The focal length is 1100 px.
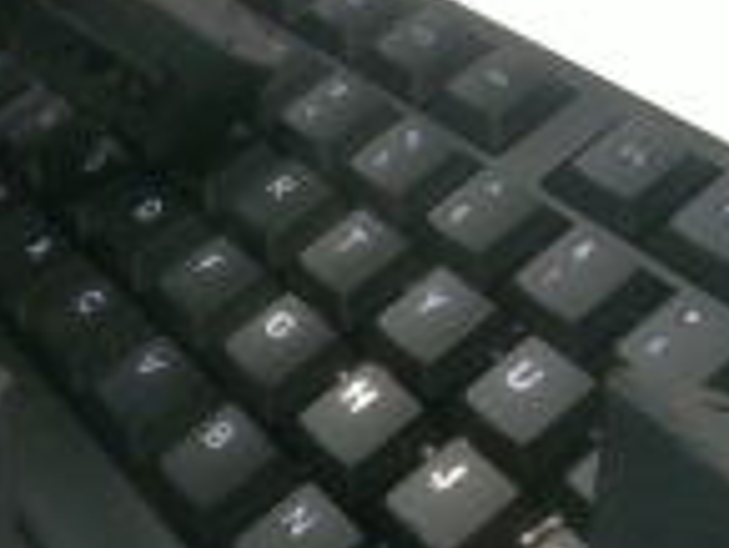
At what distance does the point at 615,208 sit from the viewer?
0.175 meters

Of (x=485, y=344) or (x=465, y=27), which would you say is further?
(x=465, y=27)

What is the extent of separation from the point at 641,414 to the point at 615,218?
0.275 ft

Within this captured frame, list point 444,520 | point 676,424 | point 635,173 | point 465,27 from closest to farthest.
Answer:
point 676,424 < point 444,520 < point 635,173 < point 465,27

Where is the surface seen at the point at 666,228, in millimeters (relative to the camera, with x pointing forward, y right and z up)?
(169, 43, 6)

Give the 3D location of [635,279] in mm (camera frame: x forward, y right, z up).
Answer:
(165, 38, -1)

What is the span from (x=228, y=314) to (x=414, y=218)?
0.034 meters

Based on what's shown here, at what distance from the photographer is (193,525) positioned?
153 millimetres

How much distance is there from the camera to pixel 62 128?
209mm

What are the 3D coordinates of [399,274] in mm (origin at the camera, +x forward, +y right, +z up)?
(175, 5, 0)

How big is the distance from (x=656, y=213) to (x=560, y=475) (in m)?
0.049

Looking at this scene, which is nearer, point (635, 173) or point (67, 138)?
point (635, 173)

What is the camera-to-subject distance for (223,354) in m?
0.169

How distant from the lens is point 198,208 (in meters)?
0.195

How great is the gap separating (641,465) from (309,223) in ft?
0.323

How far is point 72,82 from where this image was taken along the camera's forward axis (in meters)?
0.184

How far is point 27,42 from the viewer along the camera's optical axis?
0.176 m

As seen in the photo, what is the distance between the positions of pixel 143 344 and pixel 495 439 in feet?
0.191

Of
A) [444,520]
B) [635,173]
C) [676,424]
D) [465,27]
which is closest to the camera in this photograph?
[676,424]

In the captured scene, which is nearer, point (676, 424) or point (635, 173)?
point (676, 424)

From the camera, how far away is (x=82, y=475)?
16.0cm

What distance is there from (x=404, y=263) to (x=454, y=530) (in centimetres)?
4.7

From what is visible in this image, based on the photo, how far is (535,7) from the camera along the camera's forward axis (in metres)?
0.243
